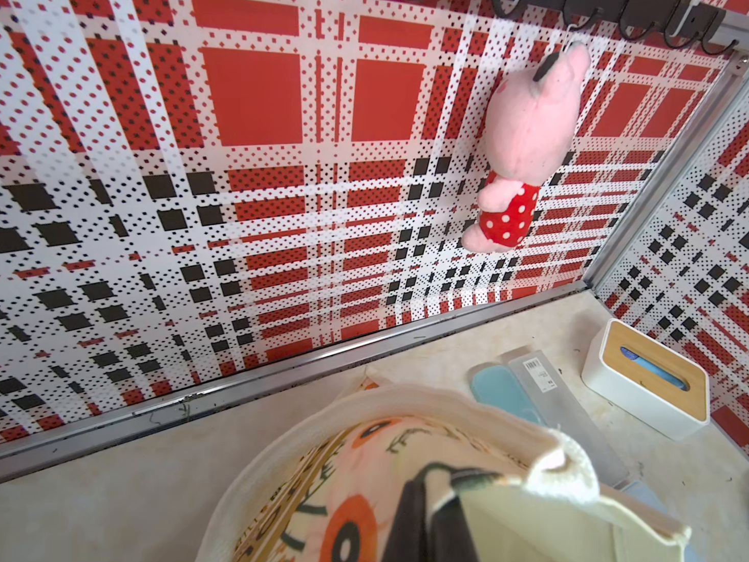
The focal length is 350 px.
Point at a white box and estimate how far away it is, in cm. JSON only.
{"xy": [672, 408], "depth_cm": 53.4}
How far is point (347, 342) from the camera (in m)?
0.579
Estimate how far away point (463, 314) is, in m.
0.672
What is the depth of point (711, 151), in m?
0.597
